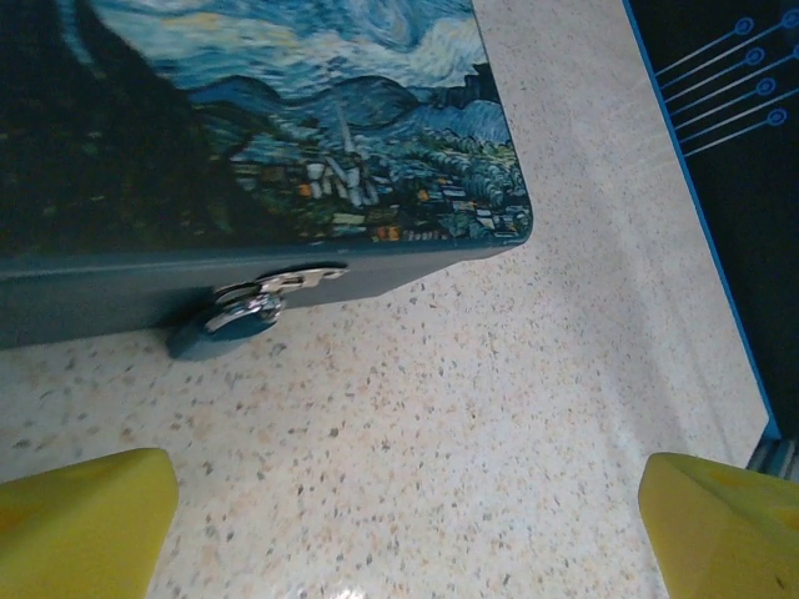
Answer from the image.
How far forward of the tool tip is the small teal silver-shackled padlock, along the tool axis?
4 centimetres.

Figure out whether the small teal silver-shackled padlock lies left or right of the hand.
Left.

